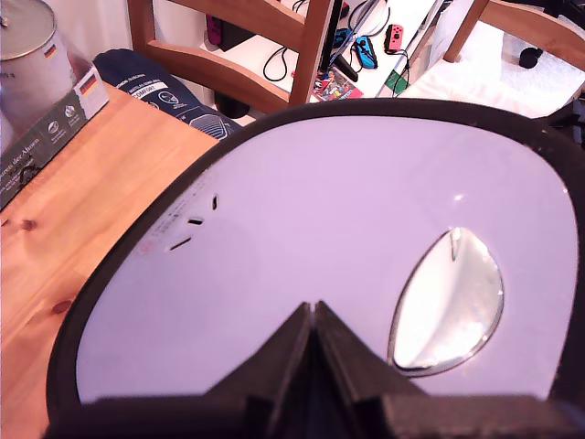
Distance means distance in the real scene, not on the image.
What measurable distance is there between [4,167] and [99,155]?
92 millimetres

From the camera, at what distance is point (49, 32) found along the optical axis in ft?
1.25

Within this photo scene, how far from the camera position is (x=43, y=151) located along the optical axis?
0.43m

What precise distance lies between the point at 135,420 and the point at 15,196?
18.07 inches

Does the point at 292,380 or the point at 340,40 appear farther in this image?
the point at 340,40

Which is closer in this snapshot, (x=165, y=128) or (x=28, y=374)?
(x=28, y=374)

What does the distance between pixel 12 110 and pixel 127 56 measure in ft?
0.95

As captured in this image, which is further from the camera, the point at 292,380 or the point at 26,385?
the point at 26,385

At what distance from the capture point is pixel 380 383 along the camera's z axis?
3.23 inches

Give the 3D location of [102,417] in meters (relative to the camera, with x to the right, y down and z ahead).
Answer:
(-0.026, 0.027, 0.055)

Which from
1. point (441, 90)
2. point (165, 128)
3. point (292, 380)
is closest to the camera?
point (292, 380)

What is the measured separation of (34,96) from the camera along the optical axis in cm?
39.9

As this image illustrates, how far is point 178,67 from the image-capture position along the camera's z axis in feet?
2.33

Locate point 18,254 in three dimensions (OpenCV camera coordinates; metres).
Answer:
(-0.267, 0.036, 0.401)

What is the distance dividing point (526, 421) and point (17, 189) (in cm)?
48.7

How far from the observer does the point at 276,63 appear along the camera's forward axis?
1.06 metres

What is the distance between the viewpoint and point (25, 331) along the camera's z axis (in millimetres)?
371

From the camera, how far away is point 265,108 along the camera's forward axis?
2.324 feet

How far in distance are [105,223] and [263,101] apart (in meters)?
0.37

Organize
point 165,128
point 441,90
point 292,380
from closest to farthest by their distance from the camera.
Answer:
point 292,380
point 165,128
point 441,90

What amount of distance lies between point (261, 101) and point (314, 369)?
63.3 cm

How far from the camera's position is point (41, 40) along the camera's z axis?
0.38 m

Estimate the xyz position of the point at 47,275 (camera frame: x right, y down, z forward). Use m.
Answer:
(-0.236, 0.055, 0.397)
